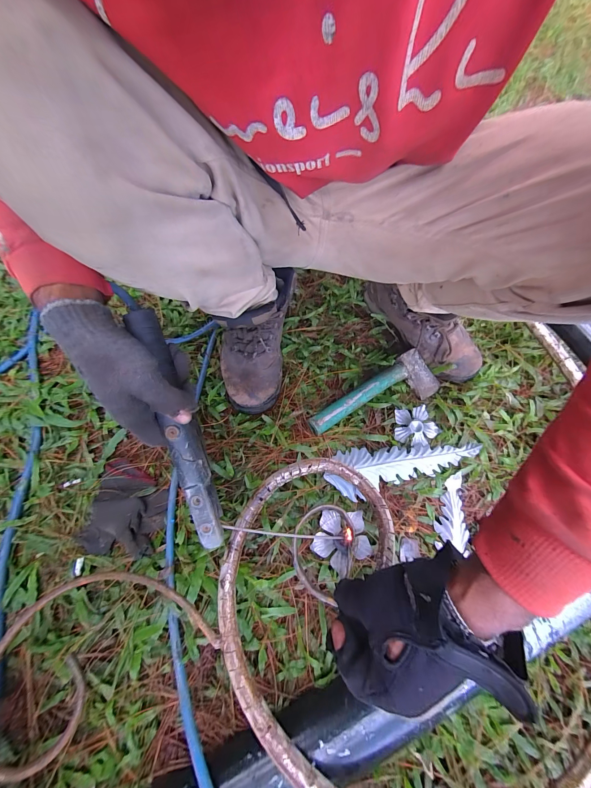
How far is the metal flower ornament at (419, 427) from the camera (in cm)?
51.7
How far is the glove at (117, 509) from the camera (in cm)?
42.6
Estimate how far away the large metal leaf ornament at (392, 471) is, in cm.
47.4
